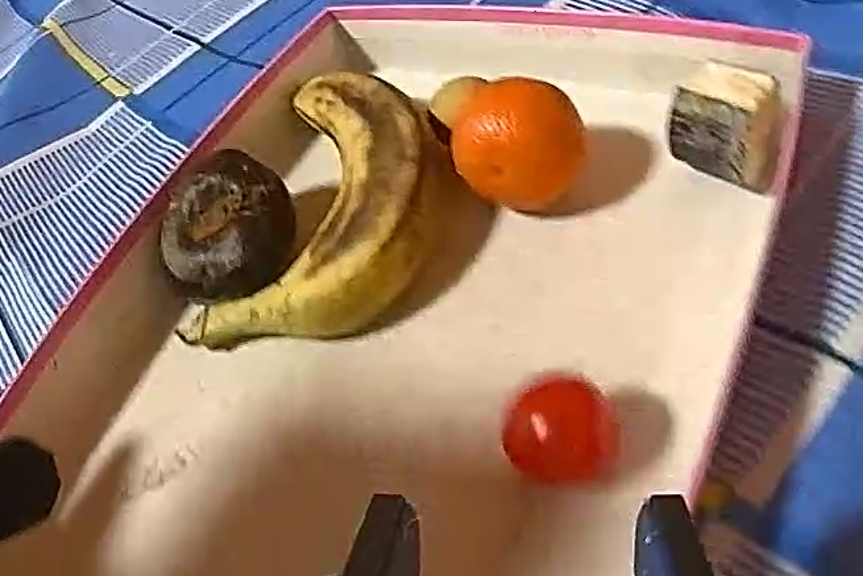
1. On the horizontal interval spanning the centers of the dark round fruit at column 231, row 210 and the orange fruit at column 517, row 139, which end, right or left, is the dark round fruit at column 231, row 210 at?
left
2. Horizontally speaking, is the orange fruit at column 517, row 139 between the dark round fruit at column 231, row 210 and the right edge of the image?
yes
